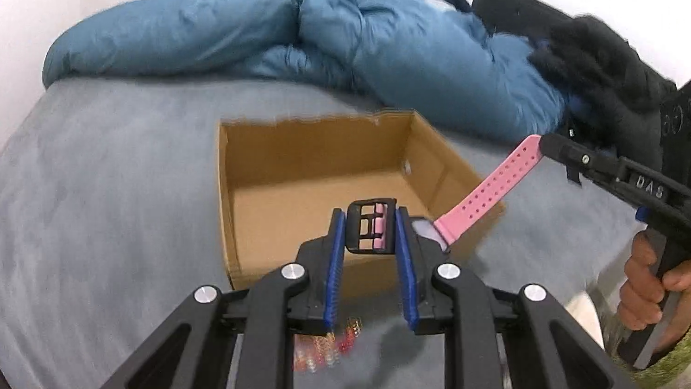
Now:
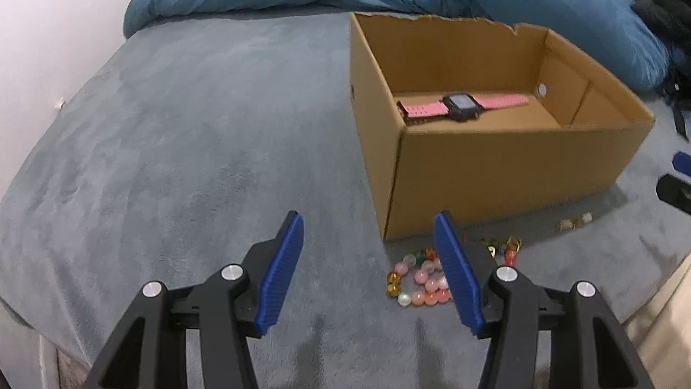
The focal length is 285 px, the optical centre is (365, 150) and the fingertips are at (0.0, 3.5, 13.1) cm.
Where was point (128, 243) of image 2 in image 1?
[66, 320]
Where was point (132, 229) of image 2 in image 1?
[65, 308]
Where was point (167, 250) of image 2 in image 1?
[94, 327]
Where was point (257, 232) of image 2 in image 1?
[154, 318]
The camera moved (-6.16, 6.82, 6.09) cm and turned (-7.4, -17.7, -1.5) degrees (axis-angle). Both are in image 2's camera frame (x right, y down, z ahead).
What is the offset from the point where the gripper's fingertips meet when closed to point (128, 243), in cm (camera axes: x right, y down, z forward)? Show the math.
Match in image 1: (66, 320)
Lens distortion: too large to triangulate
Estimated depth ≈ 17.8 cm
Right of the camera ≈ -21.0 cm
Down from the camera ≈ 8.3 cm
From the fingertips = (right, down, depth) − fingertips = (-21.0, 8.3, 17.8) − (0.0, 3.5, 13.1) = (-21.0, 4.8, 4.7) cm
Is that point where the fingertips would close? no
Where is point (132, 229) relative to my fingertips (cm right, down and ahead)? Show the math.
Match in image 1: (65, 308)
Lens distortion: too large to triangulate
Estimated depth ≈ 18.9 cm
Right of the camera ≈ -21.4 cm
Down from the camera ≈ 7.3 cm
From the fingertips = (right, down, depth) − fingertips = (-21.4, 7.3, 18.9) − (0.0, 3.5, 13.1) = (-21.4, 3.8, 5.8) cm
Is that point where the fingertips would close? no
